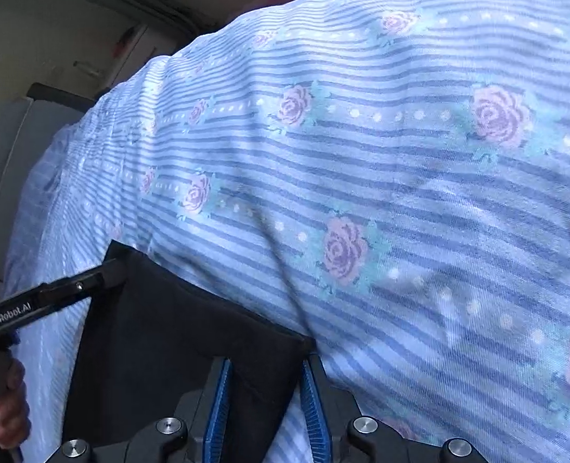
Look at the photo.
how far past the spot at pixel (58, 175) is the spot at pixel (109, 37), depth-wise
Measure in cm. 62.8
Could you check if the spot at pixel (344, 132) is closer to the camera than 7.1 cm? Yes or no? no
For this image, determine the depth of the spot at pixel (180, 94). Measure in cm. 23.7
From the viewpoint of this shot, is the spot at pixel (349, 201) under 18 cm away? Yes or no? yes
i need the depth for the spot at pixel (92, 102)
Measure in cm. 122.8
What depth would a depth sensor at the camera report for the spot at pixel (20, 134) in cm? 104.1
